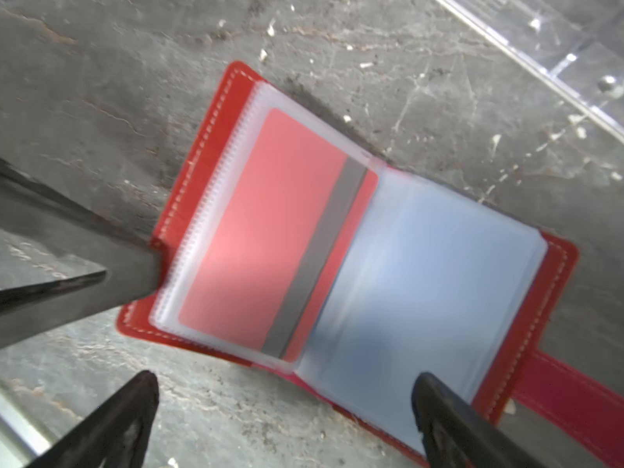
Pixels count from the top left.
Q: Need to know the nearer one: the point at (533, 68) or the point at (202, 175).
A: the point at (202, 175)
Q: Tell me the distance between the point at (92, 113) and the point at (87, 330).
A: 4.6 in
Q: Judge whether the point at (316, 64) lies more than 3 in away from the camera.
A: yes
Q: Say the depth of the point at (36, 240).
A: 2.7 in
Q: How far back from the lens is the point at (92, 113)?
A: 5.6 in
